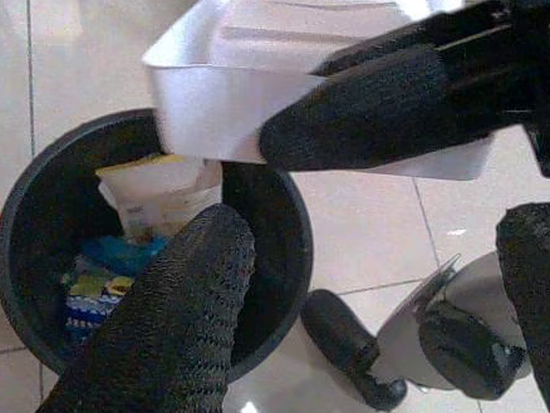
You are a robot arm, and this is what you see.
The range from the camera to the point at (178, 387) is 0.07 metres.
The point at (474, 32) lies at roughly 0.13 metres from the camera.
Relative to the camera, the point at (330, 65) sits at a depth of 0.14 metres.
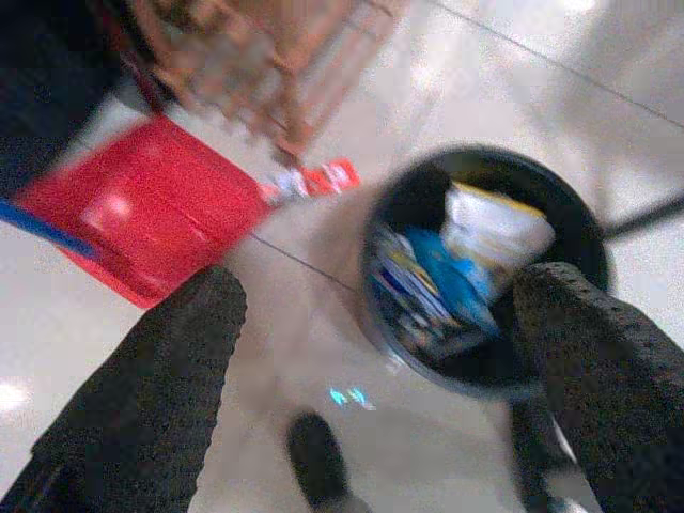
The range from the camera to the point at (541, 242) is 0.49 metres.
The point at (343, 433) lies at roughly 0.62 metres from the camera.
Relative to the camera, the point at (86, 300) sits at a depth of 0.63 metres.
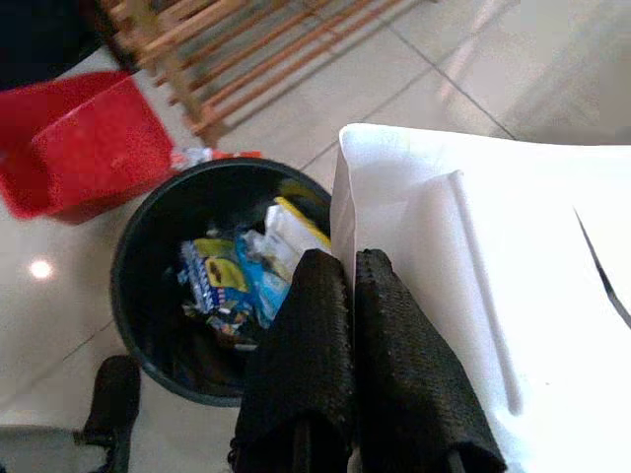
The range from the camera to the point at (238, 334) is 0.54 metres.
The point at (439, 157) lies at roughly 0.11 metres from the camera.
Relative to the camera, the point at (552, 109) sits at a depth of 0.72 metres.
